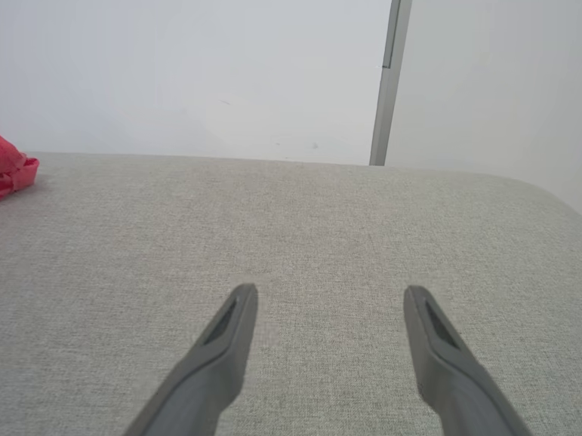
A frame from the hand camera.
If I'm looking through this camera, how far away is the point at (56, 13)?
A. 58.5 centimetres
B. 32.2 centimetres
A
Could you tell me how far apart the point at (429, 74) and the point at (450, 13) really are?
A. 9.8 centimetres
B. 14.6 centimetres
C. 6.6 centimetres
A
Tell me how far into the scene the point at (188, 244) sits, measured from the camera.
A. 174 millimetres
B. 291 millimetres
B
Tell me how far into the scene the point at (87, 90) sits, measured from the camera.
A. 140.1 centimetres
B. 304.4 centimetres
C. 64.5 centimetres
C
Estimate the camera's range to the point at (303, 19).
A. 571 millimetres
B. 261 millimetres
A
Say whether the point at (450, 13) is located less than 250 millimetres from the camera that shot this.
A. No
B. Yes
A
